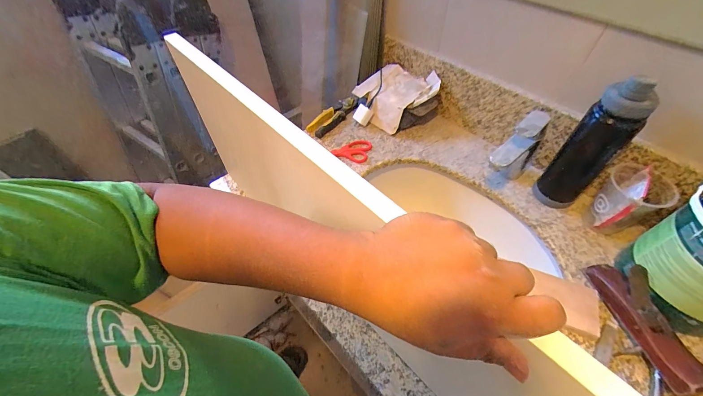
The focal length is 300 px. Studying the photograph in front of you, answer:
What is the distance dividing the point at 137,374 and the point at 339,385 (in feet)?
3.846

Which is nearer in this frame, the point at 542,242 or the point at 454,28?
the point at 542,242

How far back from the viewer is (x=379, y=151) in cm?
75.1

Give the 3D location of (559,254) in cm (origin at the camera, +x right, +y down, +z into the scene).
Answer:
(40.0, 10.8, 56.7)

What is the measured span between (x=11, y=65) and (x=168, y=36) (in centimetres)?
111.8

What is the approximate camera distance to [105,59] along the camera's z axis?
92.8cm

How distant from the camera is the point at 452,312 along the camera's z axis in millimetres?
185

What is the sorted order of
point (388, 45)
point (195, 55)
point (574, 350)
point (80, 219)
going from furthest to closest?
point (388, 45), point (195, 55), point (80, 219), point (574, 350)

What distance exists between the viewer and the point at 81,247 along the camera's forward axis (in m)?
0.224

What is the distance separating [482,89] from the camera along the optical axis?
26.95 inches

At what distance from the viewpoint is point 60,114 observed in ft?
3.698

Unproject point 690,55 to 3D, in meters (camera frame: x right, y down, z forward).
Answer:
(0.556, -0.233, 0.484)

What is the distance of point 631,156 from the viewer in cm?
53.7

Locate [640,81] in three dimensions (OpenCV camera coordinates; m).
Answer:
(0.421, -0.169, 0.429)

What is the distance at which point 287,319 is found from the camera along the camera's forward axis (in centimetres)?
136.5

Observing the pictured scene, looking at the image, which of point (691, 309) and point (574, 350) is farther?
point (691, 309)

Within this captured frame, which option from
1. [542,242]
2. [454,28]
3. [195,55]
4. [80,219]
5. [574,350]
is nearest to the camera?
[574,350]

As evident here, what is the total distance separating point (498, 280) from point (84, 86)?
1.395 m

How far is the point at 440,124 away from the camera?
2.631 feet

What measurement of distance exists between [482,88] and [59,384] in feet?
2.562

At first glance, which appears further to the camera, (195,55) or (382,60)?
(382,60)

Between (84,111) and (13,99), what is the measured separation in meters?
0.275

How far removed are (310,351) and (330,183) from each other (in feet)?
3.786
